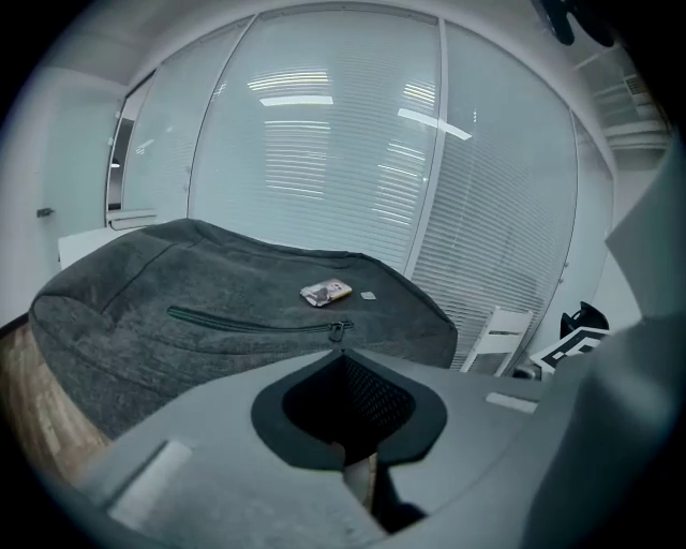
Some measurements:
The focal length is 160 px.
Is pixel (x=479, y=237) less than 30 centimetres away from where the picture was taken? No.
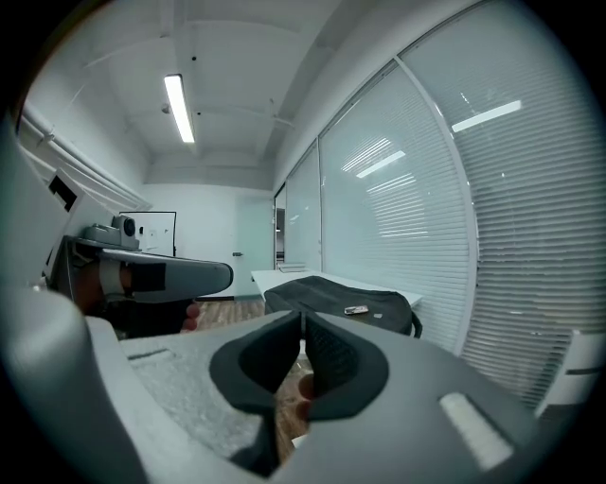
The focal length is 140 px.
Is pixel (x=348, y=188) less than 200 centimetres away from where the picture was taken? Yes.
